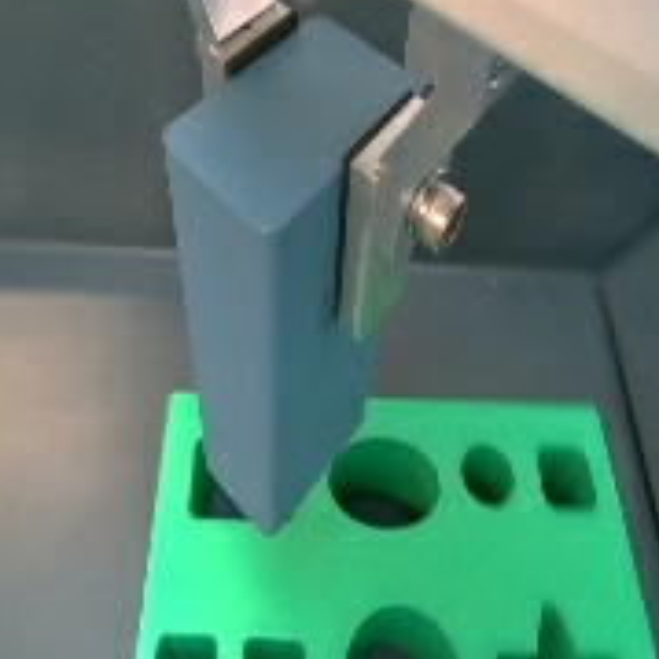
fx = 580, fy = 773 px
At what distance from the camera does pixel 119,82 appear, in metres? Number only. 0.363
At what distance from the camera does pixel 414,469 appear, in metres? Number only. 0.313
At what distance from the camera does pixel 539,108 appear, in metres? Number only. 0.373
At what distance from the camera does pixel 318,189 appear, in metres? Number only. 0.110
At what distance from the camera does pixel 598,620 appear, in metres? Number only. 0.267
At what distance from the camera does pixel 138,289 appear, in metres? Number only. 0.406
